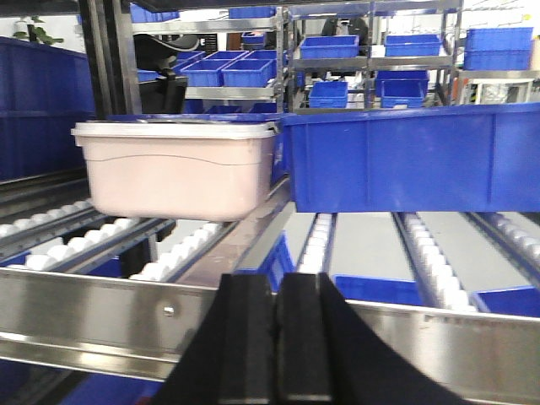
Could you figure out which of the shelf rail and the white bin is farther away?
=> Between the shelf rail and the white bin, the greater distance from the camera belongs to the white bin.
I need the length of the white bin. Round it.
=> The longest side of the white bin is approximately 0.30 m.
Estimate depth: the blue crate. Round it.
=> Seen from the camera, the blue crate lies at a depth of 0.67 m.
